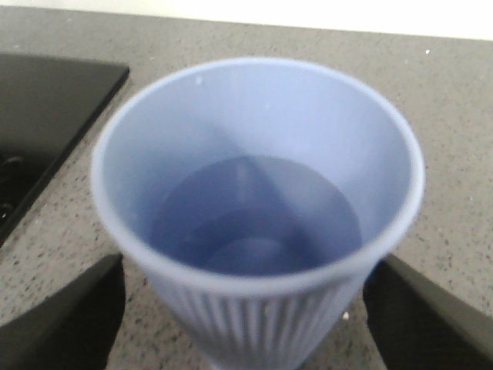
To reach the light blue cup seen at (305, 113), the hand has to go right.
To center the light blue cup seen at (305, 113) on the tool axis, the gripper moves 19 mm to the right and 45 mm up.
